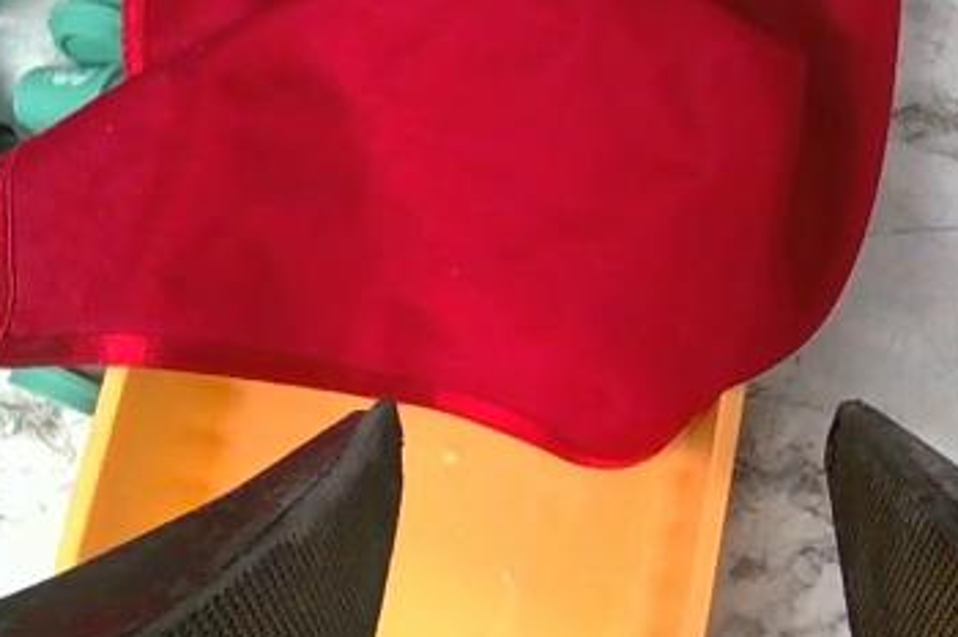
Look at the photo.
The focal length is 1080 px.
Operator: Which way to the red cloth at 494,127 from the tool tip, left or right?
Robot: left
